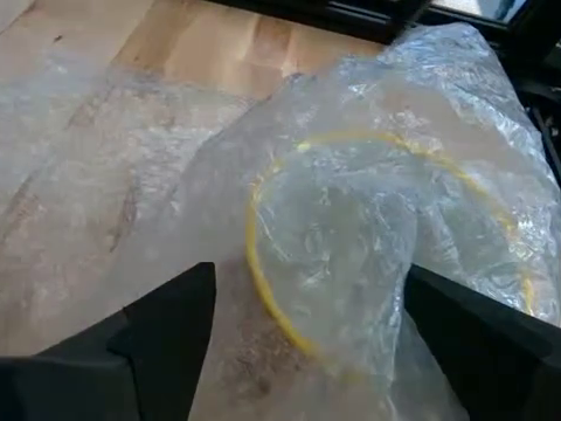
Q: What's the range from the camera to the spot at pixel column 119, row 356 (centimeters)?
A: 5.6 cm
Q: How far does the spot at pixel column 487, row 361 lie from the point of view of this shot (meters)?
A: 0.069 m
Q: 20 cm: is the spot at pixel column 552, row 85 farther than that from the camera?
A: yep
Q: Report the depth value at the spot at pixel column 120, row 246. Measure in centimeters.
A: 21.1 cm
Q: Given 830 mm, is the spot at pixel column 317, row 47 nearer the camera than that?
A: yep
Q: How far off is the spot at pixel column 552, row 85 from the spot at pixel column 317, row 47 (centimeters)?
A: 22.9 cm
